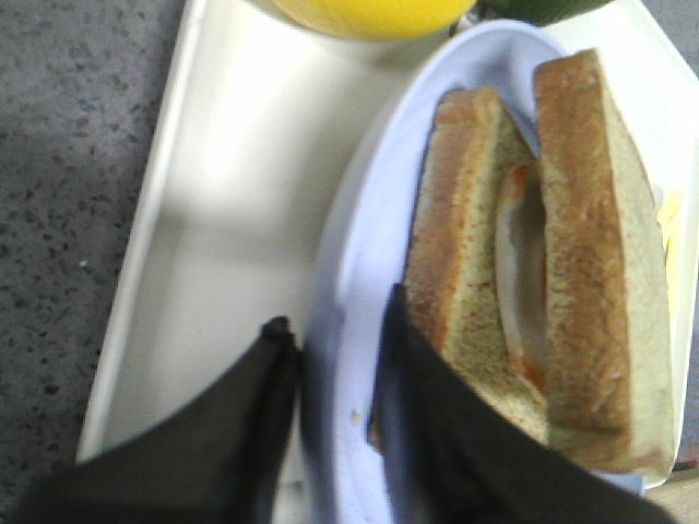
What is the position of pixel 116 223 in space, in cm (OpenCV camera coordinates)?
(-5.8, -0.4, 13.4)

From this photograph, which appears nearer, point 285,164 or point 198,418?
point 198,418

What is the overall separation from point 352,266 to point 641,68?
31.4 cm

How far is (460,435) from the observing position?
0.07m

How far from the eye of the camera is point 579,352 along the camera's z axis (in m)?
0.13

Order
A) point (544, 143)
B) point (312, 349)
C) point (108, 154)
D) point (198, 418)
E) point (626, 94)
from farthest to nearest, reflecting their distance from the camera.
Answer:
1. point (626, 94)
2. point (544, 143)
3. point (108, 154)
4. point (312, 349)
5. point (198, 418)

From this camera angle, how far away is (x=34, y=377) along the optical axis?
12.2 centimetres

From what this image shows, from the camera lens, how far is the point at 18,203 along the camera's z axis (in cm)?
12.0

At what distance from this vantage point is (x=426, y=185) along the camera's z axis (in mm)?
160

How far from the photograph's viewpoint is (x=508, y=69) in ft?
0.62

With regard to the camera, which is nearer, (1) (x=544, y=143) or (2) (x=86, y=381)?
(2) (x=86, y=381)

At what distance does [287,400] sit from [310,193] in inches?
3.26

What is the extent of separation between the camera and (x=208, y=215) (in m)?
0.15

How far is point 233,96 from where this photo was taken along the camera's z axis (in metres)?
0.15

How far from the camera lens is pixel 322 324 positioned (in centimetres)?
11.0

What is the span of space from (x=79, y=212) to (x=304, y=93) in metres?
0.08

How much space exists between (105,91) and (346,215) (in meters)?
0.07

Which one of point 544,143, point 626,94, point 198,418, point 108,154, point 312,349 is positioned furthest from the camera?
point 626,94

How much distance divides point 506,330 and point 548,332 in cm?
2.0

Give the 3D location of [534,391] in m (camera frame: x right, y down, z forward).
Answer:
(0.054, 0.045, 0.157)

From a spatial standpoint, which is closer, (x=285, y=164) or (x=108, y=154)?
(x=108, y=154)

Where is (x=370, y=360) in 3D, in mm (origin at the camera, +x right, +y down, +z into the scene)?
(6, 33, 145)

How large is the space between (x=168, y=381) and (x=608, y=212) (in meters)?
0.12
